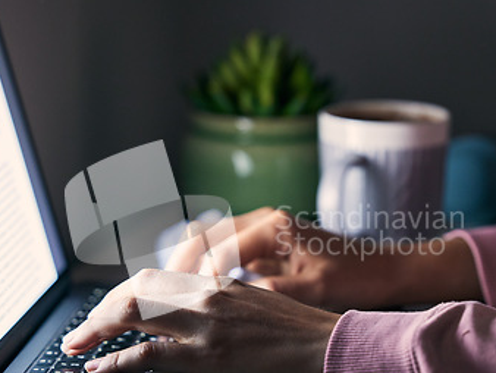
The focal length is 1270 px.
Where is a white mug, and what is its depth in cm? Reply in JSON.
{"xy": [382, 168], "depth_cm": 96.0}
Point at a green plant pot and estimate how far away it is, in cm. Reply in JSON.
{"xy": [253, 160], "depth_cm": 103.2}
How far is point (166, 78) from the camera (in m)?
1.243
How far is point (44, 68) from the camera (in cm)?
98.5
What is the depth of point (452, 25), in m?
1.266
